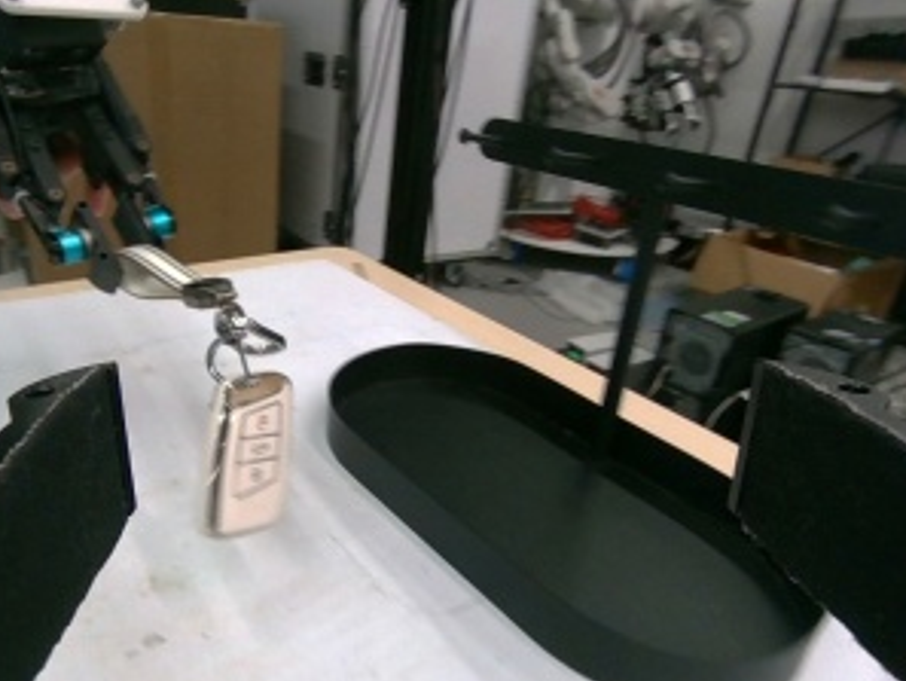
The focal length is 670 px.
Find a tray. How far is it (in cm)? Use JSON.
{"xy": [599, 545], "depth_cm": 34.9}
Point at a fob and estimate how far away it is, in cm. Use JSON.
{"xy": [254, 398], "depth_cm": 29.0}
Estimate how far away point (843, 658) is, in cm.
29.2
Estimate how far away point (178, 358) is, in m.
0.51
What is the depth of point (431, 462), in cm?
40.5
